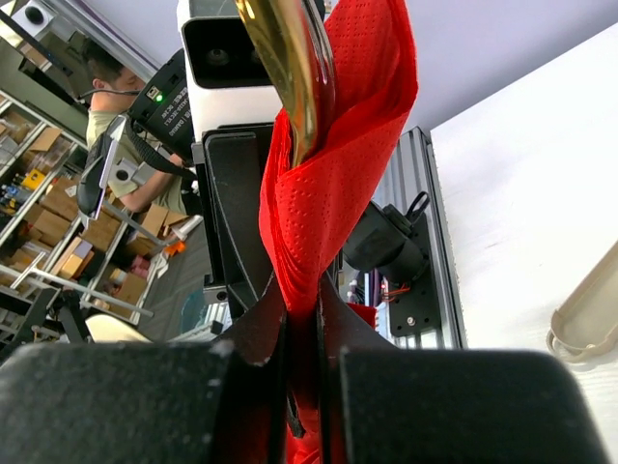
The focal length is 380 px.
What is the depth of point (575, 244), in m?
0.409
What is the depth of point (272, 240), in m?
0.109
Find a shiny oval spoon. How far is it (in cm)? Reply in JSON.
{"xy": [291, 41], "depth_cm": 8.4}
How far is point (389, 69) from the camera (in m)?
0.101
